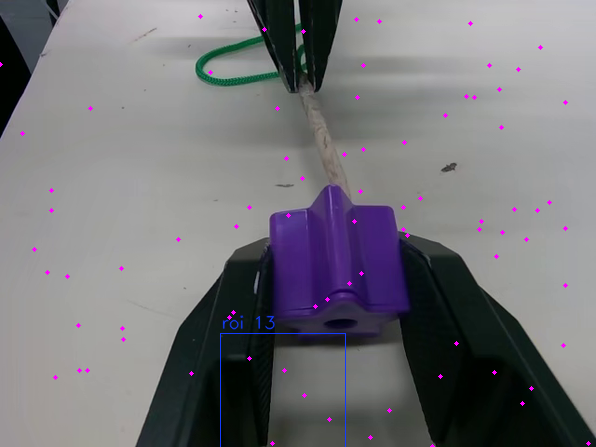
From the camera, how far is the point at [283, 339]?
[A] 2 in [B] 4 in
[B] 4 in

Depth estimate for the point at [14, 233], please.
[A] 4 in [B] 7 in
[A] 4 in

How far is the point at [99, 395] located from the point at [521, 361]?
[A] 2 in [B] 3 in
[B] 3 in

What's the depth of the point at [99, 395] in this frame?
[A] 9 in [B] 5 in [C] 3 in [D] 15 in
[C] 3 in

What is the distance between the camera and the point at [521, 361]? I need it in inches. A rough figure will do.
2 in.

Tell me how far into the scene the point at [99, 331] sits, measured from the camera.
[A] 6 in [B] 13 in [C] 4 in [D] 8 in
[C] 4 in

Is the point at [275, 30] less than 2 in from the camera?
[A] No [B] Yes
[A] No

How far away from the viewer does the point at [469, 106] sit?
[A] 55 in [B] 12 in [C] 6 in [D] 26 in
[C] 6 in

